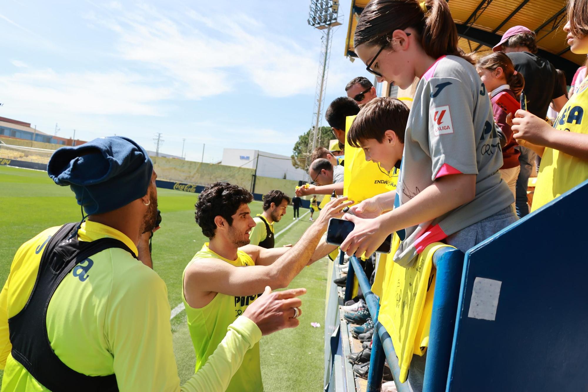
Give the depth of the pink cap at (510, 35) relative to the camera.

~236.4 centimetres

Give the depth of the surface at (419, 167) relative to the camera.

~122.8 centimetres

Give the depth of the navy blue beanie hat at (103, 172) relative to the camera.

~131.0 centimetres

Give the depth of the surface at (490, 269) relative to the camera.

~91.8 centimetres

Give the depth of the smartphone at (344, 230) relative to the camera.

~126.1 centimetres

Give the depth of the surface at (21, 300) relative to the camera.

~135.6 centimetres

